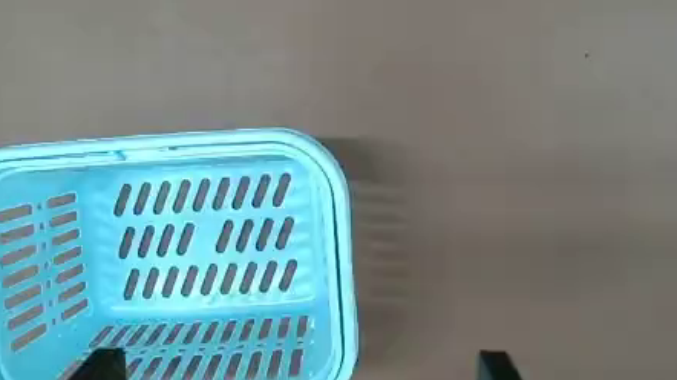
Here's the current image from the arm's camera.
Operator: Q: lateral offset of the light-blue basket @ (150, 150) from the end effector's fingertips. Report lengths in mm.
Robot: Roughly 144 mm to the left for the light-blue basket @ (150, 150).
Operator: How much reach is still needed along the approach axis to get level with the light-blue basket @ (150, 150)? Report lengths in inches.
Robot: Roughly 12.5 in ahead of the tips.
